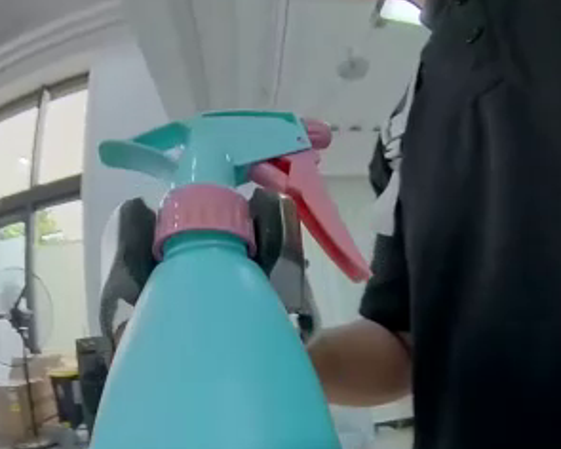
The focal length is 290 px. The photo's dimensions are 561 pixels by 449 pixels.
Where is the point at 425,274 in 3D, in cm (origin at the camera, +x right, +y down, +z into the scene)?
(13.3, 4.0, 25.9)

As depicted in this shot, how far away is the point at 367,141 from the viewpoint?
2996 mm

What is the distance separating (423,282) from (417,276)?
0.036 feet

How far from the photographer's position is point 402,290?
1.095 ft

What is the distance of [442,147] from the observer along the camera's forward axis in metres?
0.26

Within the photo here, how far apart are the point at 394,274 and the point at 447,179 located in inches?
5.38

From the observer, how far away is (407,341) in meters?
0.32

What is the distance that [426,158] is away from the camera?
11.06 inches

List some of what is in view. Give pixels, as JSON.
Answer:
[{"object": "collar", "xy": [206, 221]}]

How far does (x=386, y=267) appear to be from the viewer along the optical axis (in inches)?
13.84

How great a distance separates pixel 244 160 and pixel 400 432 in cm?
251.6

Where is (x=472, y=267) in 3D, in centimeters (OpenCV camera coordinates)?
(14.7, 2.4, 20.8)

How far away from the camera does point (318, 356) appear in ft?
0.94

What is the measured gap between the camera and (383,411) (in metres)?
2.08

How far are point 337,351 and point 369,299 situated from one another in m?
0.09
